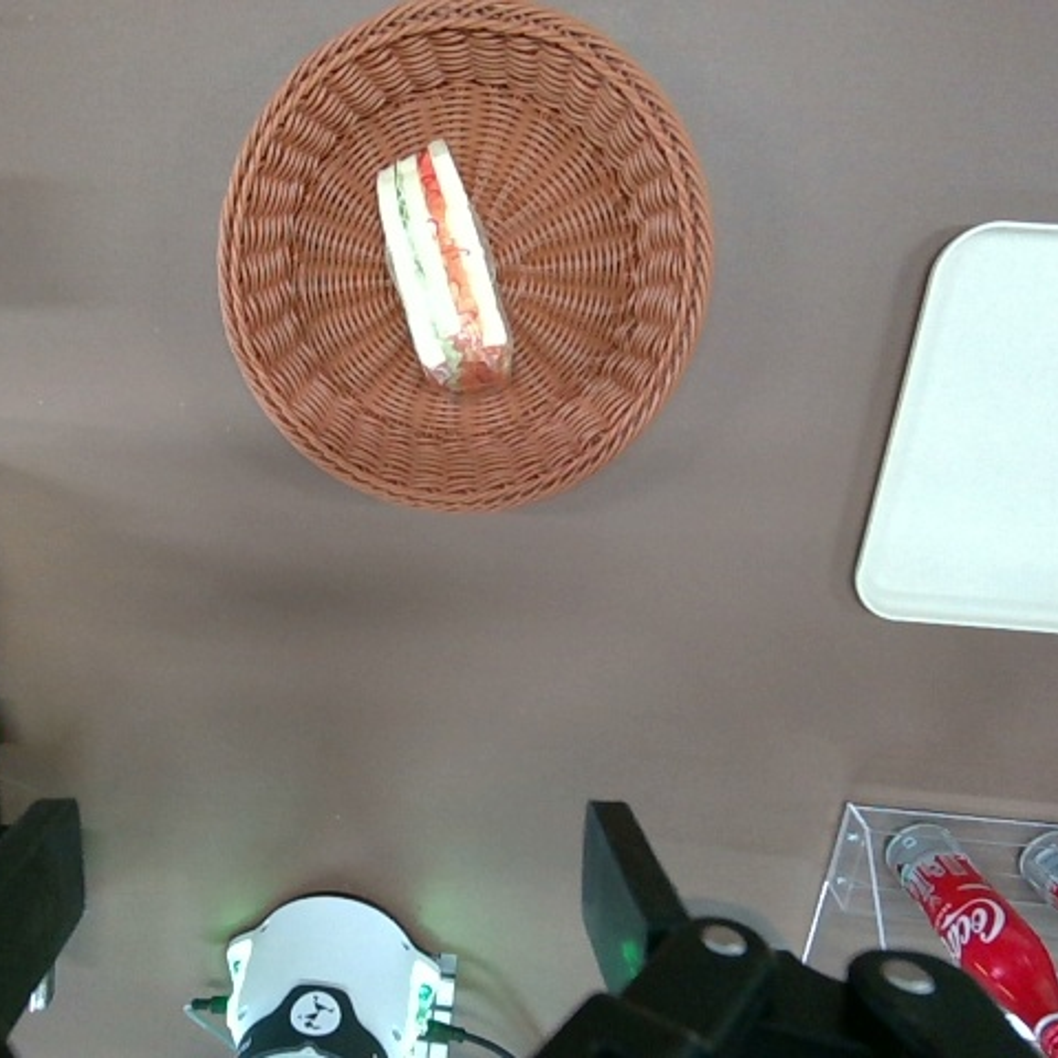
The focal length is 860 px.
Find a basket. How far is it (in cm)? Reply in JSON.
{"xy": [333, 375], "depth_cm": 57.4}
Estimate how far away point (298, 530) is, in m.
0.628
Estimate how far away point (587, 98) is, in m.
0.487
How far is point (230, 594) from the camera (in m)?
0.649
